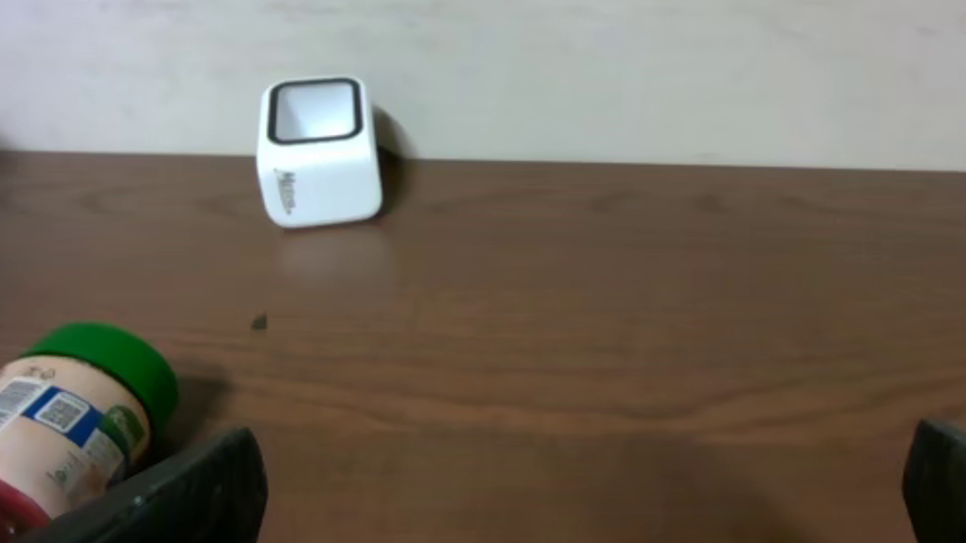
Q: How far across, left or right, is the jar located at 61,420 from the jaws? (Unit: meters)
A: 0.202 meters left
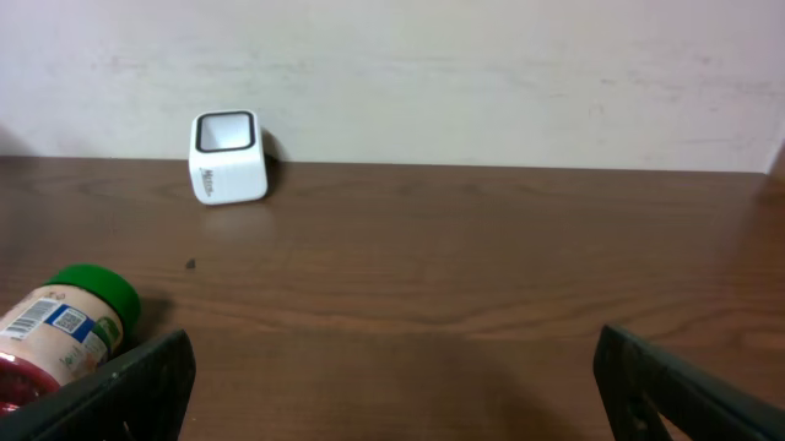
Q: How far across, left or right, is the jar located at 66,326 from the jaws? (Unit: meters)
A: 0.201 meters left
